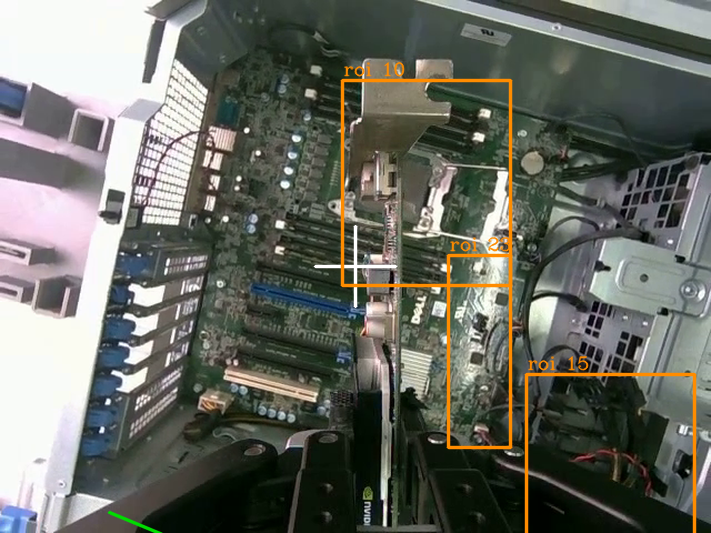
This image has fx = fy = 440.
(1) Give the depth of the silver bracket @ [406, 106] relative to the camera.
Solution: 0.128 m
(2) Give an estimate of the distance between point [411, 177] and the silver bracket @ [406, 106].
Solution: 0.263 m
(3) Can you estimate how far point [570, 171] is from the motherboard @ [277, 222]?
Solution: 0.267 m
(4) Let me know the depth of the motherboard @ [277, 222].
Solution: 0.373 m
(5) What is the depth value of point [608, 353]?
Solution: 0.361 m
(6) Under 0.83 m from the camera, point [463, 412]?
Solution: yep
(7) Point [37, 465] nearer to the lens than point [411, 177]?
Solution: yep
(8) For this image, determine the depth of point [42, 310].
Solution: 0.377 m
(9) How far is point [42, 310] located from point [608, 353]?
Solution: 0.484 m
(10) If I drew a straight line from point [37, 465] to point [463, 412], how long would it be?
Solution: 0.334 m
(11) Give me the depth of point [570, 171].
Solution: 0.394 m
